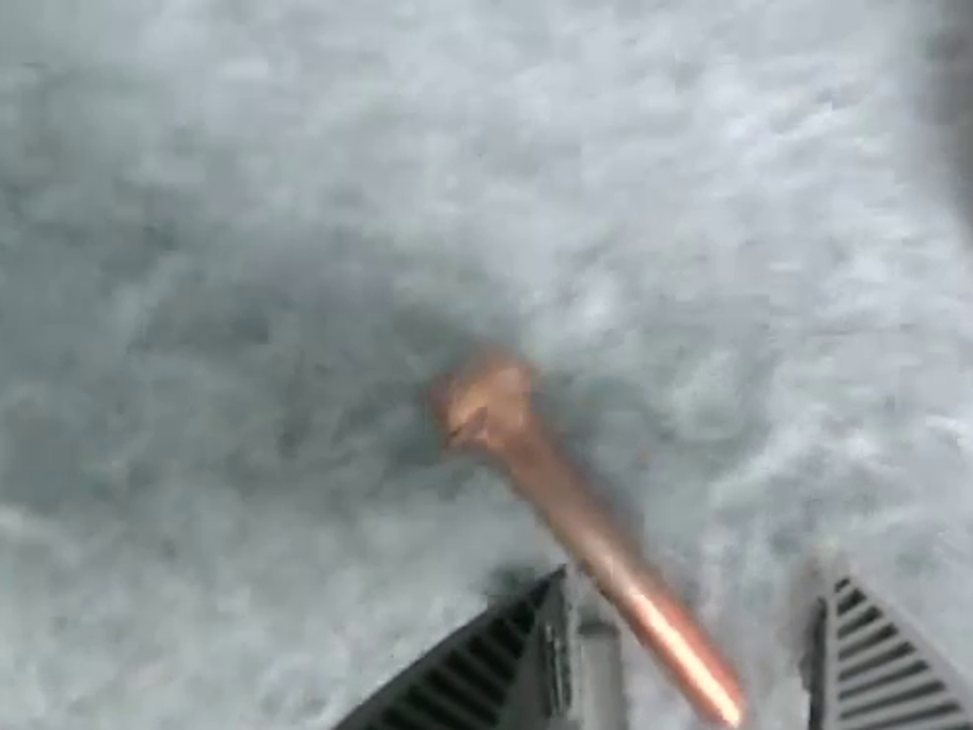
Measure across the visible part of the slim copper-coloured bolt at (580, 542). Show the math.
Actual size ≈ 6.7 cm
Opposite edges: (464, 370), (679, 688)
Size in the image = √((679 − 464)² + (688 − 370)²) = 384 px
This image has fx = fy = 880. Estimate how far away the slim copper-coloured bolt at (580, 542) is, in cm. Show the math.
Distance from the camera = focal length × actual size ÷ size in the image = 880 × 6.7 ÷ 384 = 15.4 cm
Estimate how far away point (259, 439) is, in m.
0.146
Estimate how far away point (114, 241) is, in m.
0.143
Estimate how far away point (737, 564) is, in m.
0.164
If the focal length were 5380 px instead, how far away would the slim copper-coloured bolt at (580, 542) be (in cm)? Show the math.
Distance from the camera = focal length × actual size ÷ size in the image = 5380 × 6.7 ÷ 384 = 93.9 cm
